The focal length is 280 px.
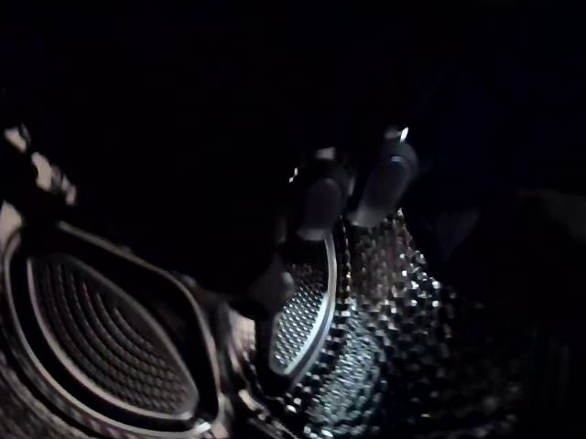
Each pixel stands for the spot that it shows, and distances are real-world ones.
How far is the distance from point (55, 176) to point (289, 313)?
1.418 ft

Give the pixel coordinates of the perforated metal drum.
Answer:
(385, 319)

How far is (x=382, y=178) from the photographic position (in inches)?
2.71

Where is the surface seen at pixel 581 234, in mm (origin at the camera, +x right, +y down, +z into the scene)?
(70, 1, 64)

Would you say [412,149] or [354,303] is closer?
[412,149]

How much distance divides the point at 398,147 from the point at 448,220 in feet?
0.10

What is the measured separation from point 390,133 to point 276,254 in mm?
38

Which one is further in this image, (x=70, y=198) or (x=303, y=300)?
(x=303, y=300)

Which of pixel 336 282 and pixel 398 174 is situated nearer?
pixel 398 174

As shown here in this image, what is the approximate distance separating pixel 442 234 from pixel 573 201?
0.095 ft

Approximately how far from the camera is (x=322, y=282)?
47.0 cm

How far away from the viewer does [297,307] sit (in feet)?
1.55

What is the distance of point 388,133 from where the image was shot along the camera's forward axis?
0.06 meters

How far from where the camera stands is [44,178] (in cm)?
8.3

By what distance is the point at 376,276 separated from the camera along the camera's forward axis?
0.49 m

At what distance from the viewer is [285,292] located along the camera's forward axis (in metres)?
0.07

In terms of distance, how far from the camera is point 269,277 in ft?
0.22

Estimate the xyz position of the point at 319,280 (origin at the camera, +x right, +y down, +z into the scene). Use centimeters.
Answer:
(5.9, 8.5, 47.2)
